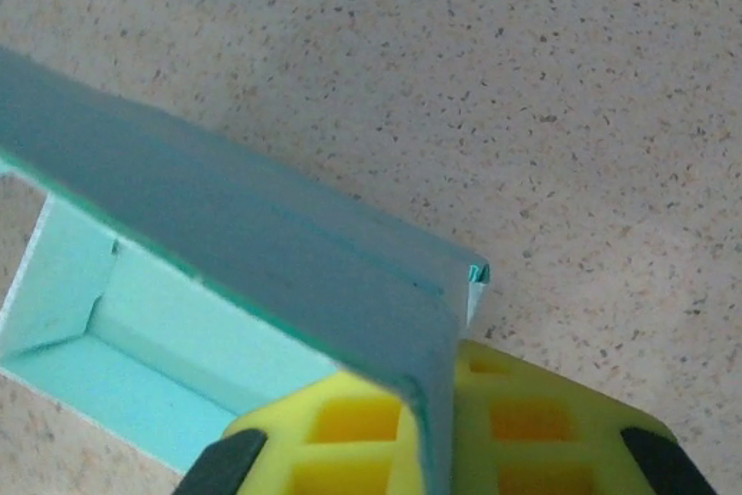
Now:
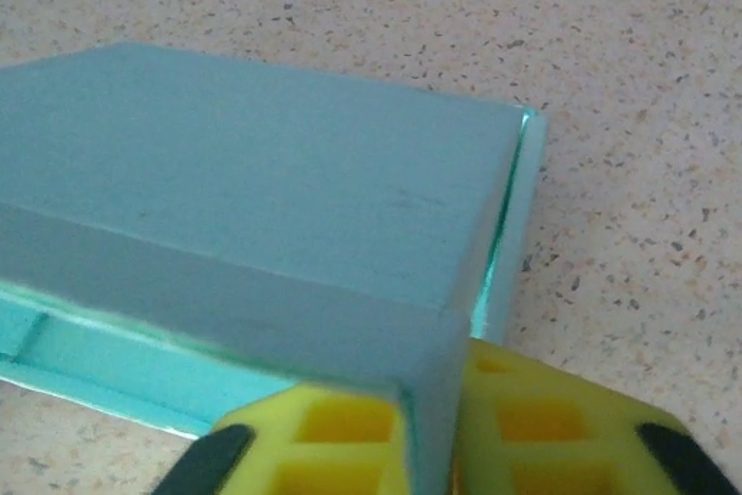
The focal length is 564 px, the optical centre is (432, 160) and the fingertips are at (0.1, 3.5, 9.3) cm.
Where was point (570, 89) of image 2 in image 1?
[577, 184]
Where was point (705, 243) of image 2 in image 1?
[624, 357]
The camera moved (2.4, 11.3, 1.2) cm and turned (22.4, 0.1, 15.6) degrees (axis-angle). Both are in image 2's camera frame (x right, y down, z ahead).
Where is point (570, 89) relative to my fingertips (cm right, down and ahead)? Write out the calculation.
Same point in image 1: (577, 184)
Lens distortion: small
With the camera's turn undone = (577, 184) rotated by (-22.4, -0.1, -15.6) degrees = (621, 372)
Shift in y = 372 - 89 = 283 px
Pixels from centre = 372 - 160 = 212 px
Depth = (focal length * move down - pixels from centre * move ahead) / shift = (564 * 11.3 - 212 * 1.2) / 283 = (6373.2 - 254.4) / 283 = 6118.8 / 283 = 21.6 cm
Right of the camera = (x - centre x) * depth / focal length = (570 - 432) * 21.6 / 564 = 5.3 cm
Down from the camera = (y - centre y) * depth / focal length = (89 - 160) * 21.6 / 564 = -2.7 cm
From the fingertips = (right, down, depth) - fingertips = (5.3, -2.7, 21.6) - (0.1, 3.5, 9.3) = (5.2, -6.2, 12.3) cm
If I closed now, would that point be between the fingertips? no
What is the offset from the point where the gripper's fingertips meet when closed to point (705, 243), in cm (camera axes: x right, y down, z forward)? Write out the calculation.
Same point in image 1: (624, 357)
Lens distortion: small
With the camera's turn undone = (624, 357) rotated by (-22.4, -0.1, -15.6) degrees = (759, 575)
Shift in y = 575 - 243 = 332 px
Pixels from centre = 575 - 160 = 415 px
Depth = (focal length * move down - pixels from centre * move ahead) / shift = (564 * 11.3 - 415 * 1.2) / 332 = (6373.2 - 498) / 332 = 5875.2 / 332 = 17.7 cm
Right of the camera = (x - centre x) * depth / focal length = (705 - 432) * 17.7 / 564 = 8.6 cm
Down from the camera = (y - centre y) * depth / focal length = (243 - 160) * 17.7 / 564 = 2.6 cm
From the fingertips = (right, down, depth) - fingertips = (8.6, 2.6, 17.7) - (0.1, 3.5, 9.3) = (8.5, -0.9, 8.4) cm
If I closed now, would that point be between the fingertips? no
